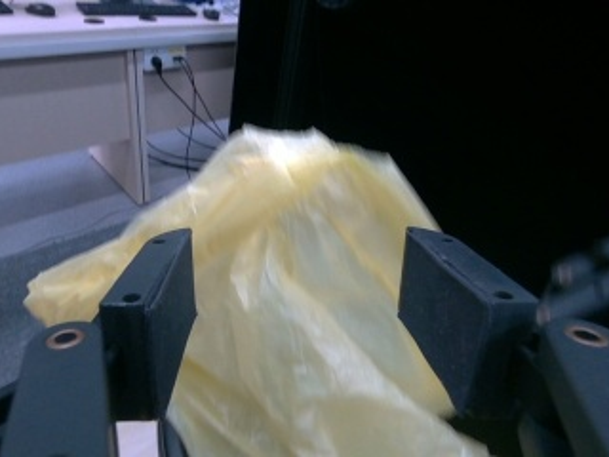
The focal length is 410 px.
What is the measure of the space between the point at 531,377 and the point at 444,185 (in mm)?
1239

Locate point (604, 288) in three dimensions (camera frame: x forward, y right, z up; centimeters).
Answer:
(19.3, 13.1, -2.6)

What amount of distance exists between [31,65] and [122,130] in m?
0.40

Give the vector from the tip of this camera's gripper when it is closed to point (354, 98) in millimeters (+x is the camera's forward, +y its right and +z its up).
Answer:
(1276, 164, 440)

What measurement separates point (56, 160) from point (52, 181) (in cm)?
20.9

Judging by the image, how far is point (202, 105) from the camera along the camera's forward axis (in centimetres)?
176.5

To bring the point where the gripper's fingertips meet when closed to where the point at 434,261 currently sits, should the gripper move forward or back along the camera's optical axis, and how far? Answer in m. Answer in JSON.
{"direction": "back", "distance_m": 0.021}

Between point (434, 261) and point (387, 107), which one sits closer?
point (434, 261)

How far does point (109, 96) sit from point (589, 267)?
5.188 ft

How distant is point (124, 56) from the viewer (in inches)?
55.38

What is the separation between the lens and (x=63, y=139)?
1400 millimetres

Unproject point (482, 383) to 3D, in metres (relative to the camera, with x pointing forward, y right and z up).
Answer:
(0.079, 0.033, -0.029)

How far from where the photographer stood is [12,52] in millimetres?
1146

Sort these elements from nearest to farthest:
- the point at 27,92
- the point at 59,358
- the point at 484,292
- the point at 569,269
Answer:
the point at 59,358 → the point at 484,292 → the point at 569,269 → the point at 27,92

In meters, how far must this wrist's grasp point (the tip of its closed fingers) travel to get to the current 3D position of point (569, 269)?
0.15

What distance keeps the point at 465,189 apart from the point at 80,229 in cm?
140.6

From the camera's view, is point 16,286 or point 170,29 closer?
point 16,286

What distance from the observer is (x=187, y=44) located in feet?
5.13

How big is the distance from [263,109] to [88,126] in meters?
0.65

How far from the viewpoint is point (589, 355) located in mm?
65

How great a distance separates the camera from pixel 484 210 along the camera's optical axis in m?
1.18

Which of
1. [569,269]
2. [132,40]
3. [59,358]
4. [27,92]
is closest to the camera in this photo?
[59,358]

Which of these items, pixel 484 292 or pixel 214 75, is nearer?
pixel 484 292

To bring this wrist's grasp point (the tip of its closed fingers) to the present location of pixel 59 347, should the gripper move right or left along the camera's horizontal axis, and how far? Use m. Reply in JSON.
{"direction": "left", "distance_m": 0.037}

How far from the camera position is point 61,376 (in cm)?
5.5

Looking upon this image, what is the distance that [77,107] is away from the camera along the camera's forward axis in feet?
4.51

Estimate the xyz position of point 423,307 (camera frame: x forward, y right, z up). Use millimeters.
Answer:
(98, 27, -18)
